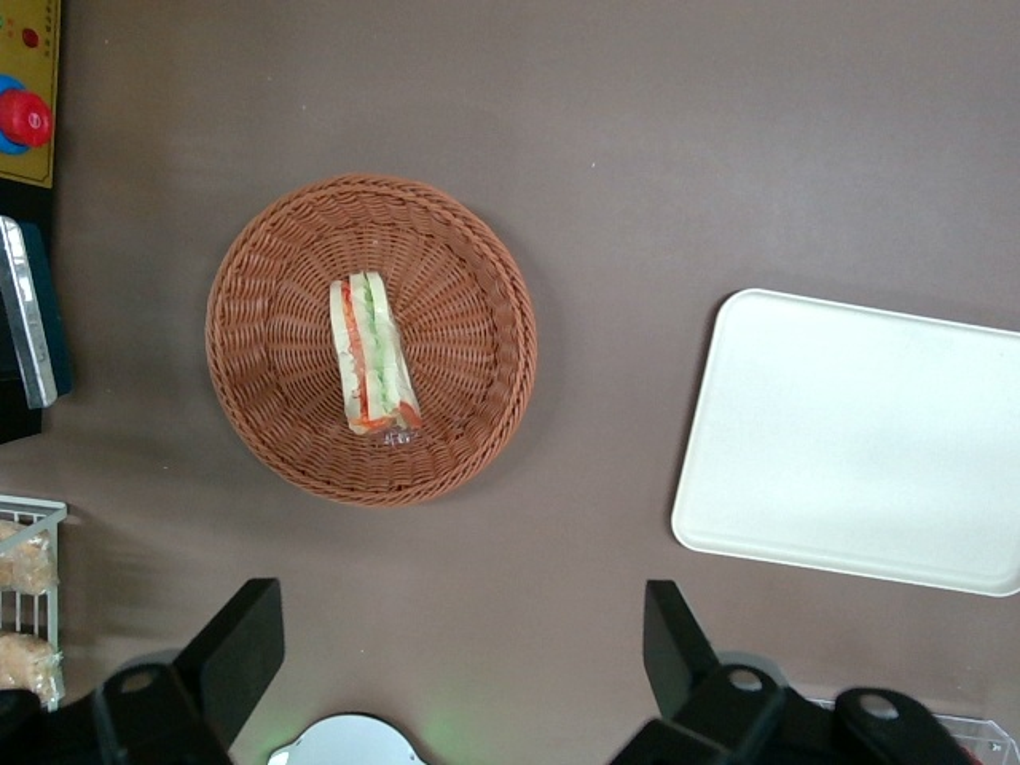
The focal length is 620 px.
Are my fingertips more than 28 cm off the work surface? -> Yep
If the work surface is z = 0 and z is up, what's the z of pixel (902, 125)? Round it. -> Around 0 cm
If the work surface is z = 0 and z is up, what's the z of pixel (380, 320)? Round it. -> Around 7 cm
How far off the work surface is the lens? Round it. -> Around 59 cm
